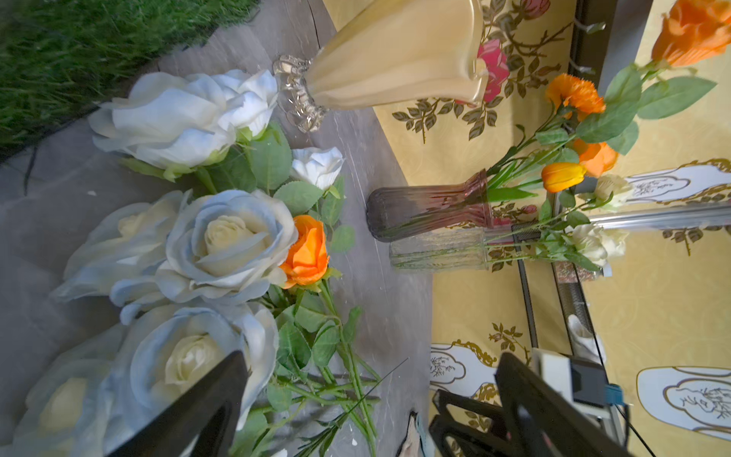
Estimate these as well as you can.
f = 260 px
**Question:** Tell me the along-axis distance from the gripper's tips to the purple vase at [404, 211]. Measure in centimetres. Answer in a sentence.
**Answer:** To be level with the purple vase at [404, 211], the gripper must still advance 36.2 centimetres.

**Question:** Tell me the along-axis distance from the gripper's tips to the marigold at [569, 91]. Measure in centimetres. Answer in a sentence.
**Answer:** To be level with the marigold at [569, 91], the gripper must still advance 29.3 centimetres.

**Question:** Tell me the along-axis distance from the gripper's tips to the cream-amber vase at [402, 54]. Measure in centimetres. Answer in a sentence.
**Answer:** To be level with the cream-amber vase at [402, 54], the gripper must still advance 22.3 centimetres.

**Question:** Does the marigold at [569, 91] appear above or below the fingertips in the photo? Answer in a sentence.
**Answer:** In the photo, the marigold at [569, 91] is above the fingertips.

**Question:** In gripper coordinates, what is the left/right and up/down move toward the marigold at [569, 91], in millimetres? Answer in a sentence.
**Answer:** Aligning the claw with the marigold at [569, 91] in the tool frame takes 256 millimetres to the right and 81 millimetres up.

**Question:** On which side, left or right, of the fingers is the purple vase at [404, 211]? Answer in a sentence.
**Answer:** To grasp the purple vase at [404, 211], the jaws have to slide right.

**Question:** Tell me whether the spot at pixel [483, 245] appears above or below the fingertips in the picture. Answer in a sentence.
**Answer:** The spot at pixel [483, 245] appears above the fingertips in the picture.

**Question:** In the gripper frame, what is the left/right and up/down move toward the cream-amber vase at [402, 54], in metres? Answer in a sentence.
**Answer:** Aligning the claw with the cream-amber vase at [402, 54] in gripper coordinates takes 0.034 metres to the right and 0.111 metres up.

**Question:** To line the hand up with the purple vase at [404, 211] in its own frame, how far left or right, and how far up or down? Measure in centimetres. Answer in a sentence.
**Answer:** To line the gripper up with the purple vase at [404, 211] in its own frame, it should move 6.9 centimetres to the right and 10.8 centimetres down.

